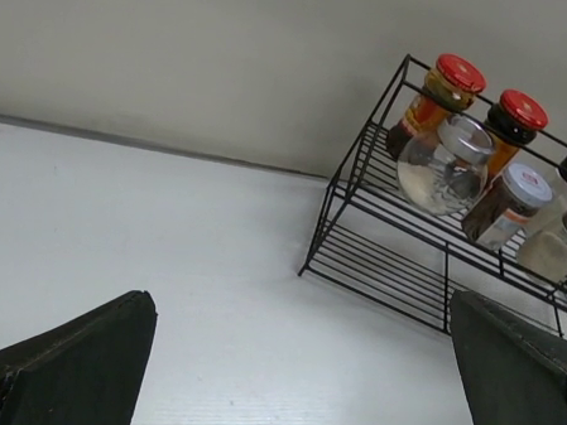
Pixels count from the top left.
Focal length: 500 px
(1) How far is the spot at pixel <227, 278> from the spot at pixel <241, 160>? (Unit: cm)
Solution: 23.5 cm.
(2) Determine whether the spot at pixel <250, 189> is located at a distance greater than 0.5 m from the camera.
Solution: Yes.
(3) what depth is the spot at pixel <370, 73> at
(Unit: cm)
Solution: 70.1 cm.
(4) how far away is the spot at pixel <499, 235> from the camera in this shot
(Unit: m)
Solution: 0.560 m.
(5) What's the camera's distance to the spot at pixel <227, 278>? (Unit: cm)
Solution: 59.5 cm.
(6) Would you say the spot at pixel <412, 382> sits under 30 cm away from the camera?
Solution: No.
